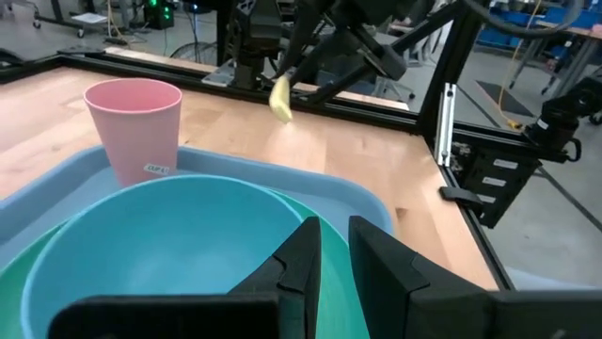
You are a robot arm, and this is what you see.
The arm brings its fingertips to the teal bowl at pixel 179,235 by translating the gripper 0.10 metres to the left, 0.07 metres down and 0.10 metres forward.
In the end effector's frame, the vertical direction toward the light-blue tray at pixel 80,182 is down.
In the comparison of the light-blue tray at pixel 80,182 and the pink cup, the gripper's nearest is the pink cup.
